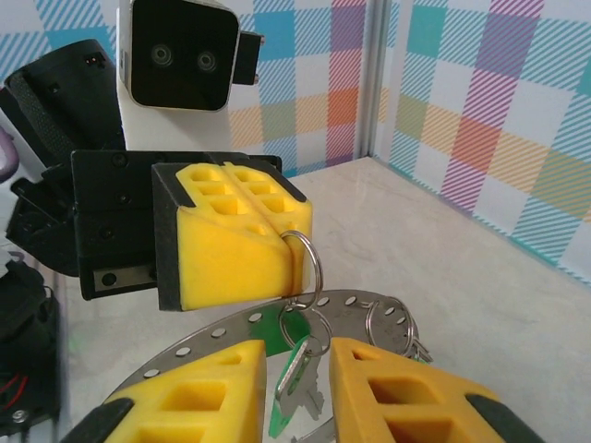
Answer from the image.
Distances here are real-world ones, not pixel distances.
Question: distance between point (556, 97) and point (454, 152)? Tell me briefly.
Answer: Best guess: 20.9 centimetres.

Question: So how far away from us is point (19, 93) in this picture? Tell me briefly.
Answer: Estimated at 18.5 centimetres.

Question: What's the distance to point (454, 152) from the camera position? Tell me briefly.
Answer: Approximately 73.8 centimetres.

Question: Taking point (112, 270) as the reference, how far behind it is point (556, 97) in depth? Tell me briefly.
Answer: Looks like 39.3 centimetres.

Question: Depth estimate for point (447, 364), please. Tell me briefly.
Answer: About 45.4 centimetres from the camera.

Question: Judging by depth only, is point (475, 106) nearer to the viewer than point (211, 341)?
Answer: no

